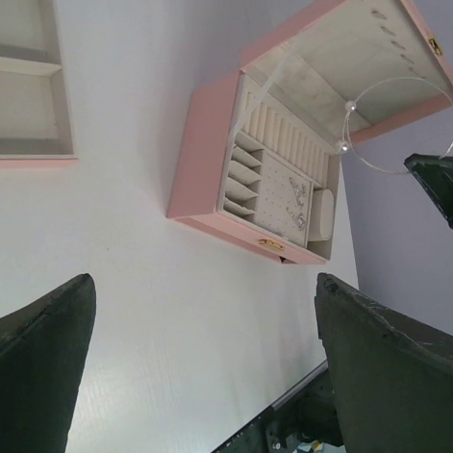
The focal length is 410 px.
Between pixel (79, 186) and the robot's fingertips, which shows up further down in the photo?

the robot's fingertips

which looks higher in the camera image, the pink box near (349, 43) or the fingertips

the pink box near (349, 43)

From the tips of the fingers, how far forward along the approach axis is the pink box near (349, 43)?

14.2 inches

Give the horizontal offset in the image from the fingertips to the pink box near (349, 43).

6.1 inches to the right

